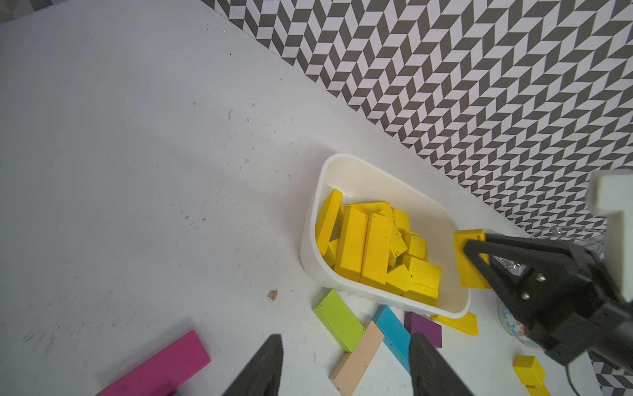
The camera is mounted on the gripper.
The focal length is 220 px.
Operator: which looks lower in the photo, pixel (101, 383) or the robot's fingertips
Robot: Pixel (101, 383).
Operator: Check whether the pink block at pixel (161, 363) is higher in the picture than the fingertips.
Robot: No.
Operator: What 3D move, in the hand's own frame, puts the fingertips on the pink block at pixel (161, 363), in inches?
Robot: Left 5.3 in, down 3.4 in, forward 1.6 in.
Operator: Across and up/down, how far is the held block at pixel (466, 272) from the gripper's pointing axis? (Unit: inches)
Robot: Right 5.7 in, down 3.1 in.
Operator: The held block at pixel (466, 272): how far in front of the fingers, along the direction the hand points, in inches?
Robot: 5.1 in.
